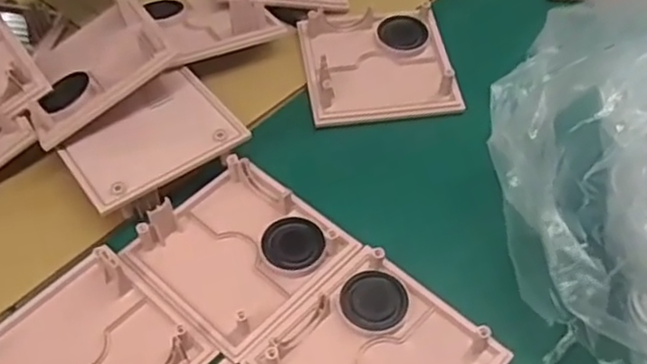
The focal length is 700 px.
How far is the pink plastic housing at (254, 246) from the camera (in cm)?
42.4
